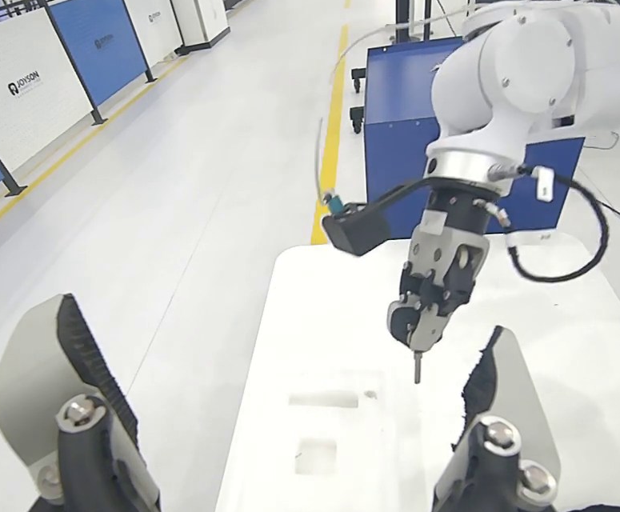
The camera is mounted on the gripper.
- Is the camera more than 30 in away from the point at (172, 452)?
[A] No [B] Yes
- [B] Yes
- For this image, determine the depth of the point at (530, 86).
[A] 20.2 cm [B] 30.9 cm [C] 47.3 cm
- [B] 30.9 cm
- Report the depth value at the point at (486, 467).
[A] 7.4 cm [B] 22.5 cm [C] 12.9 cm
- [A] 7.4 cm
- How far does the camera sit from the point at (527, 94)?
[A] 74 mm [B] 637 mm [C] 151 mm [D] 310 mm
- [D] 310 mm
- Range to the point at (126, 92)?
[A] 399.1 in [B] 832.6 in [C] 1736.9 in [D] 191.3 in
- [D] 191.3 in
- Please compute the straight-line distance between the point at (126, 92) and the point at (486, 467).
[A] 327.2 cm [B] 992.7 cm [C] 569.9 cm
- [C] 569.9 cm
